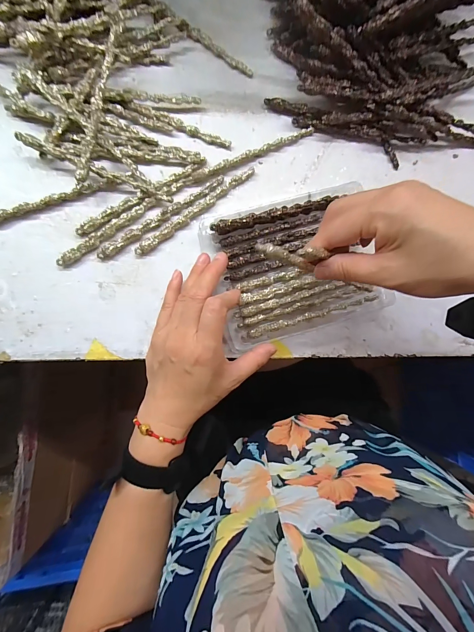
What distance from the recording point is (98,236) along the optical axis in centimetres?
30.3

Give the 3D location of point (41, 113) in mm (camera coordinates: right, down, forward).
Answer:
(-195, -202, 294)

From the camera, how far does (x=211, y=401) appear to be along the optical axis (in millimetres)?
285

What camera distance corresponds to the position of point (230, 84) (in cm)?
33.4

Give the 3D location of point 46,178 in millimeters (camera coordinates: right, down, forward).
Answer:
(-200, -144, 310)

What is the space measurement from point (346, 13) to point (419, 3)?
0.07 metres

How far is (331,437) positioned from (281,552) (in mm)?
129

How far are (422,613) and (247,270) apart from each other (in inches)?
10.61

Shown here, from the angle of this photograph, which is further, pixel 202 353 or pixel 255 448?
pixel 255 448

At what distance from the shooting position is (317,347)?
1.070 ft

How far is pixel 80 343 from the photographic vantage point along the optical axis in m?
0.30

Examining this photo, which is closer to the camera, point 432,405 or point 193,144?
point 193,144

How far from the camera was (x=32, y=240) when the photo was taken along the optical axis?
0.30 meters

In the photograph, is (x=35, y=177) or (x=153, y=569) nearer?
(x=153, y=569)

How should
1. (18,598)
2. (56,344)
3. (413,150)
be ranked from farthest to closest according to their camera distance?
(18,598), (413,150), (56,344)

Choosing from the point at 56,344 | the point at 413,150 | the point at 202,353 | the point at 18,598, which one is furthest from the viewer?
the point at 18,598

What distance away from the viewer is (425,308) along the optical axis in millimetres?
332

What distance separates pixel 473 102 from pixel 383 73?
14.2 centimetres

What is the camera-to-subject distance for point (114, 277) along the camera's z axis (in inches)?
12.22

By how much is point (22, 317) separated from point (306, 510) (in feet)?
1.02

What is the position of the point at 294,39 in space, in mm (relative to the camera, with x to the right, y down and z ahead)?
(64, -308, 328)

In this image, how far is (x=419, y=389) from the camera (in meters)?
1.03

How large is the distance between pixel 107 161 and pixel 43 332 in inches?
7.56
